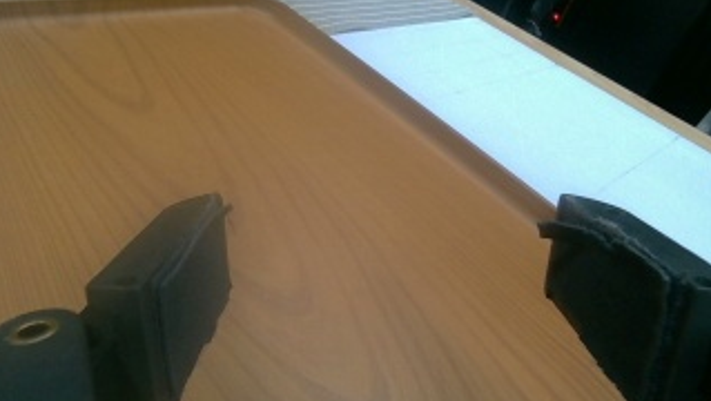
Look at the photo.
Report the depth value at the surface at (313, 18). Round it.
39cm
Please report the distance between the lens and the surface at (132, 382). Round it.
7cm
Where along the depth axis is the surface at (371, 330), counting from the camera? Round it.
18cm
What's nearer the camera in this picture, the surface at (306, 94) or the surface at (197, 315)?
the surface at (197, 315)
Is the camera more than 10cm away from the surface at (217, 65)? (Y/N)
Y
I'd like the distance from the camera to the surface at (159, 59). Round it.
28cm
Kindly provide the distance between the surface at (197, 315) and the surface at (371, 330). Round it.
10cm
